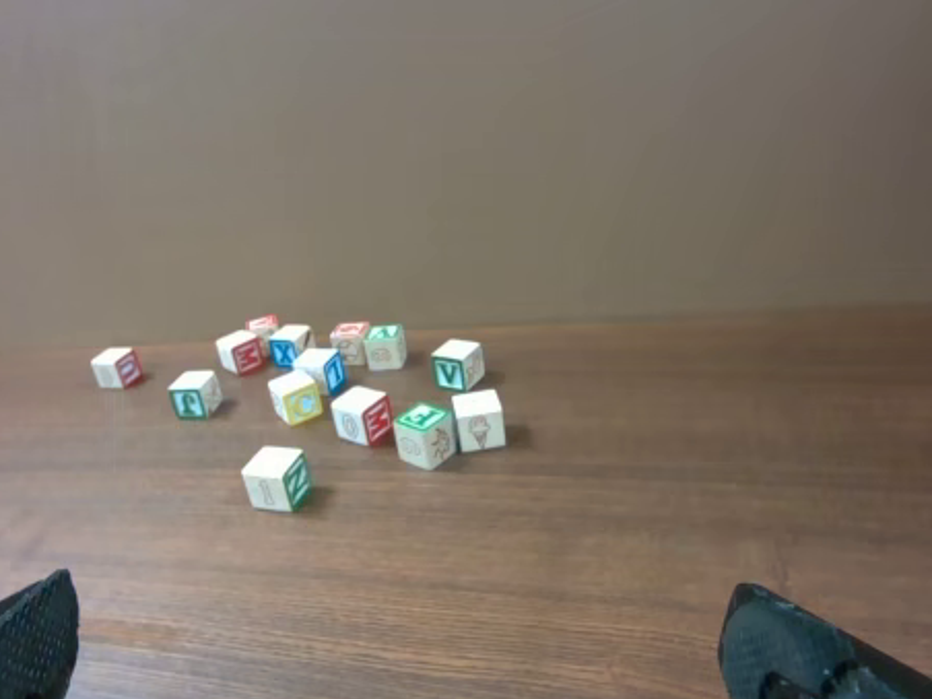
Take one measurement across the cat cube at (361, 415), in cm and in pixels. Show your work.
True span ≈ 4.1 cm
Edge pixels: (361, 386), (361, 444)
Span in pixels = 444 - 386 = 58 px
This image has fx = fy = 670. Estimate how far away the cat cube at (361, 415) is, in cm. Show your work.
Depth = focal length · true span / span in pixels = 670 · 4.1 / 58 = 47.4 cm
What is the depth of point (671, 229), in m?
0.555
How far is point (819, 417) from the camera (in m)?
0.416
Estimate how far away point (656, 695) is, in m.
0.271
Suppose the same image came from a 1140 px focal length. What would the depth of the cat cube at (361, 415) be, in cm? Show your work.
Depth = focal length · true span / span in pixels = 1140 · 4.1 / 58 = 80.6 cm
